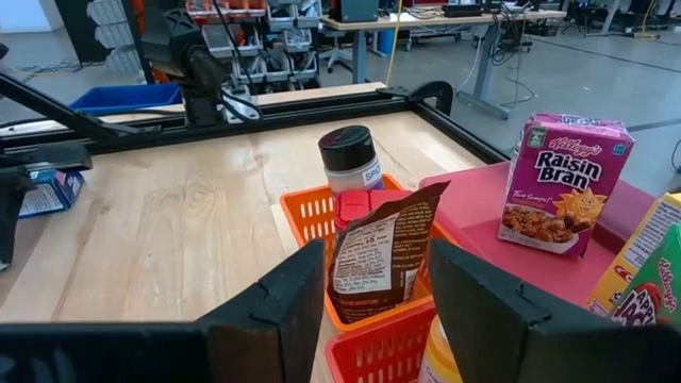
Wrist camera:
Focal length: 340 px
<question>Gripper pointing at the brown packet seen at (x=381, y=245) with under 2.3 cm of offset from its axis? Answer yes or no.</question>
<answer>no</answer>
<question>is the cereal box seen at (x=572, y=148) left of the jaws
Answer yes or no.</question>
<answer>no</answer>
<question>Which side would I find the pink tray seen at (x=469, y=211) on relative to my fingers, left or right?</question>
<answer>right</answer>
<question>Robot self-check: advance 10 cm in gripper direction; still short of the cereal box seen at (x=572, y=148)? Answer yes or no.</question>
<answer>yes</answer>
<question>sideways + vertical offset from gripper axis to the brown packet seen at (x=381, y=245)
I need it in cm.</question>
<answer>1.4 cm right, 5.2 cm down</answer>
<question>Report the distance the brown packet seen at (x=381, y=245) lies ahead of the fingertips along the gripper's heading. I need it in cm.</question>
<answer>about 9.7 cm</answer>
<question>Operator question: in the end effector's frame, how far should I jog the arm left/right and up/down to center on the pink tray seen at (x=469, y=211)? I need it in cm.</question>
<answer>12.2 cm right, 8.7 cm down</answer>
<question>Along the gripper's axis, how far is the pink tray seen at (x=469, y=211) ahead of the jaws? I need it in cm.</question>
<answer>about 23.1 cm</answer>
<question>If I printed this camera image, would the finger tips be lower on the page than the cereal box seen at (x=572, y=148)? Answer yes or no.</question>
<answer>yes</answer>
